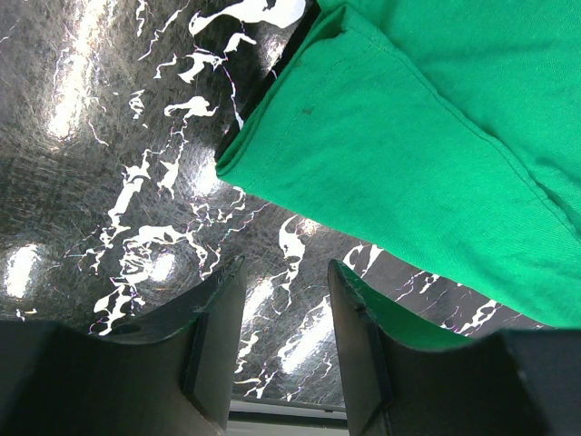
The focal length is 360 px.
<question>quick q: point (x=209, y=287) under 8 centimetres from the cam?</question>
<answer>no</answer>
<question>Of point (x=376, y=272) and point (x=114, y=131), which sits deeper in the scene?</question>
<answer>point (x=376, y=272)</answer>
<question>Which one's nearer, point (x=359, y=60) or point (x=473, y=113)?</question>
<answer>point (x=359, y=60)</answer>
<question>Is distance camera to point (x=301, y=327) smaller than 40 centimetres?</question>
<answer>yes</answer>
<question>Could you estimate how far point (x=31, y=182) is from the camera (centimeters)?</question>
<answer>roughly 16.8 centimetres</answer>
